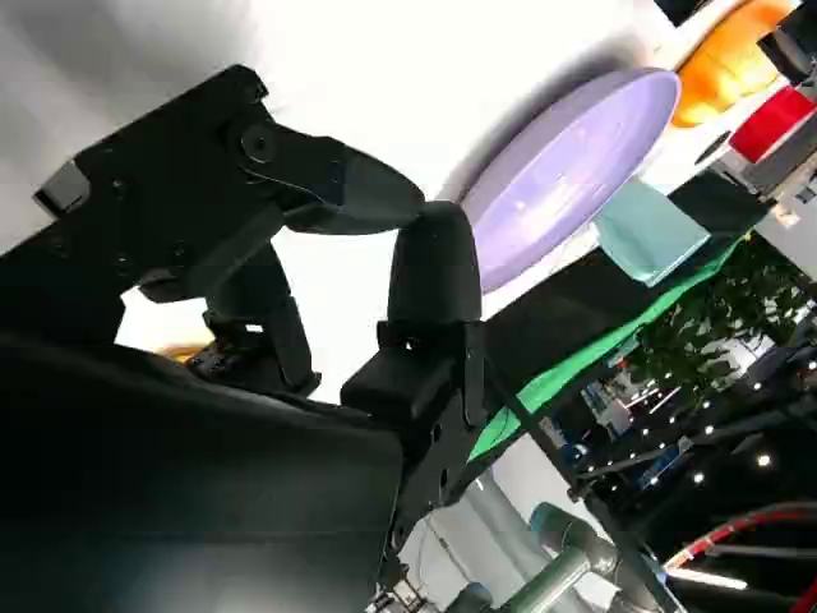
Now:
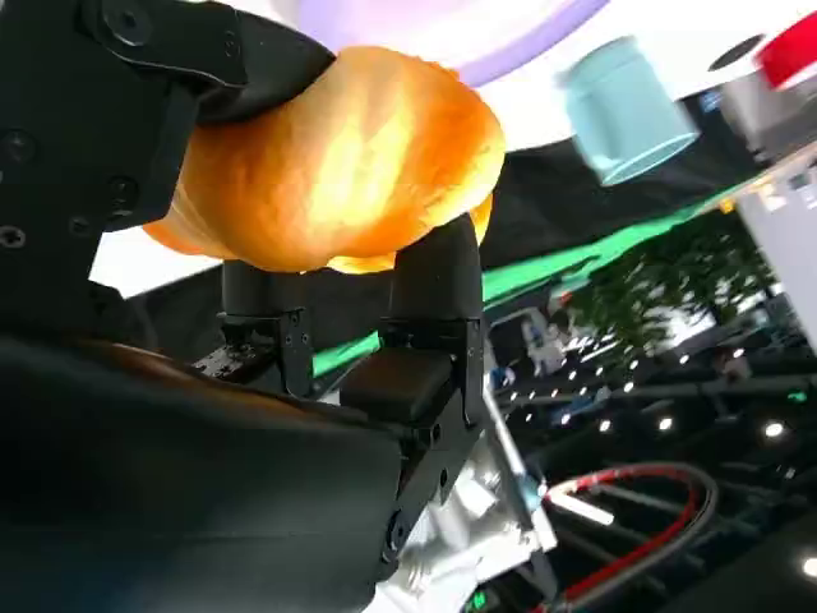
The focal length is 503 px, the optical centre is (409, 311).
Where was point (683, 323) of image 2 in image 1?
[744, 351]
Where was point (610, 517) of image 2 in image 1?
[743, 582]
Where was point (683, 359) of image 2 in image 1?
[757, 387]
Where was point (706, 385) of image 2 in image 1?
[792, 407]
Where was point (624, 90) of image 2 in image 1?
[643, 217]
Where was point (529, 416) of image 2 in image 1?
[614, 487]
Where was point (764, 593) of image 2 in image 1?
out of view
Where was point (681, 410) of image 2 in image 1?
[774, 442]
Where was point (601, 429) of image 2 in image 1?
[696, 483]
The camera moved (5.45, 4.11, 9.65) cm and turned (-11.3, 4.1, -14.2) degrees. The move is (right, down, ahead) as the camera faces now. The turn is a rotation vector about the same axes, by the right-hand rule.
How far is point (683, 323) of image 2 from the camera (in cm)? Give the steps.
In image 1: (744, 351)
Lens distortion: small
With the camera's turn undone = (744, 351) rotated by (11.3, -4.1, 14.2) degrees = (684, 326)
Disparity in y = 326 − 323 = 3 px, too small to triangulate
Depth ≈ 418.0 cm
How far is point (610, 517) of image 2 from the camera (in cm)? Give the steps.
In image 1: (743, 582)
Lens distortion: small
With the camera's turn undone = (743, 582) rotated by (11.3, -4.1, 14.2) degrees = (612, 517)
Disparity in x = 612 − 610 = 2 px, too small to triangulate
Depth ≈ 440.2 cm
